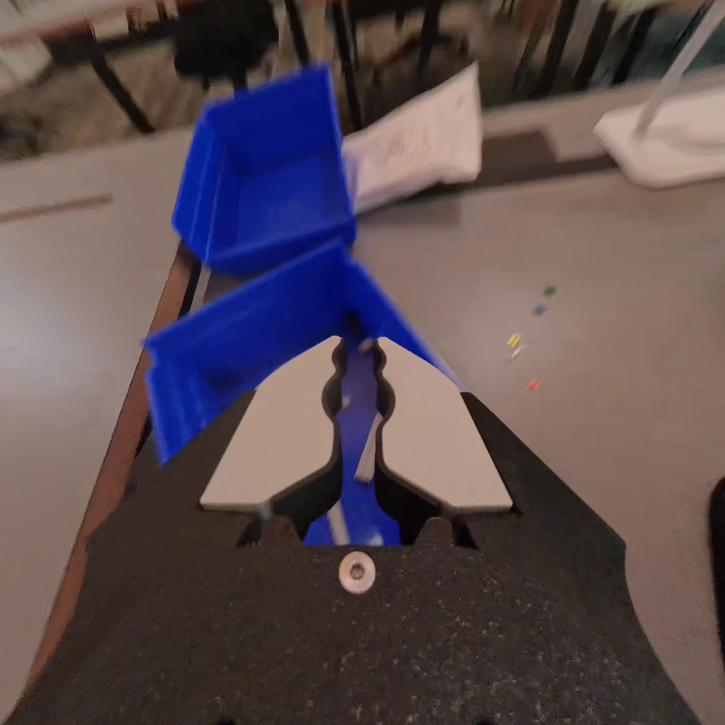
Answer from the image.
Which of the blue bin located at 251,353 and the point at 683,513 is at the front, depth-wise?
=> The point at 683,513.
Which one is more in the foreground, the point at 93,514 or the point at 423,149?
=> The point at 93,514.
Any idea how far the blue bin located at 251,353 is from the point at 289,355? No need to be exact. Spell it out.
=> Four centimetres.
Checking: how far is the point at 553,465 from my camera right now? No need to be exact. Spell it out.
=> Twenty-seven centimetres.
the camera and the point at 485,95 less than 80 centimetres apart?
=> No.
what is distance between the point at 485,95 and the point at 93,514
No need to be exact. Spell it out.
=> Two hundred forty-three centimetres.
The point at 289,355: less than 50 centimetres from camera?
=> Yes.
